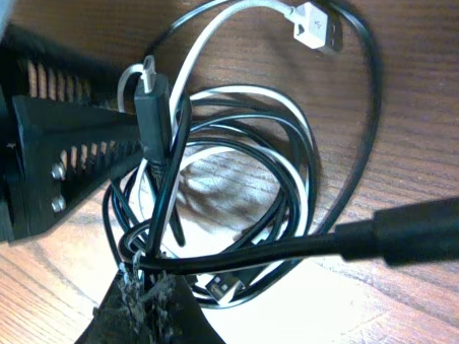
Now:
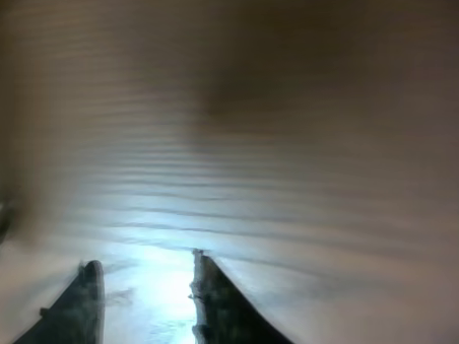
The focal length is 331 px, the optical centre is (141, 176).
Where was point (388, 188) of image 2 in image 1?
out of view
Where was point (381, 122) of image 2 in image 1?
out of view
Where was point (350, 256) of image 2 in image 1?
out of view
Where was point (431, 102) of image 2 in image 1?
out of view
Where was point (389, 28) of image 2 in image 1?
out of view
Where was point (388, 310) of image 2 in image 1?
out of view
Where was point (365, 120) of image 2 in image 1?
out of view
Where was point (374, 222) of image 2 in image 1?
out of view
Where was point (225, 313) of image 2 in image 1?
on the gripper
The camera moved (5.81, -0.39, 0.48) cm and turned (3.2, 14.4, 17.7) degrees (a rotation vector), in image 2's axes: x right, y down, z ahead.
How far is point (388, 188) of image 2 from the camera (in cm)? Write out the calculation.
Same point in image 1: out of view, so can't triangulate
Depth by eye ≈ 14.6 cm
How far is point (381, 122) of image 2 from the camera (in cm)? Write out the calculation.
Same point in image 1: out of view, so can't triangulate
Depth by eye ≈ 14.1 cm
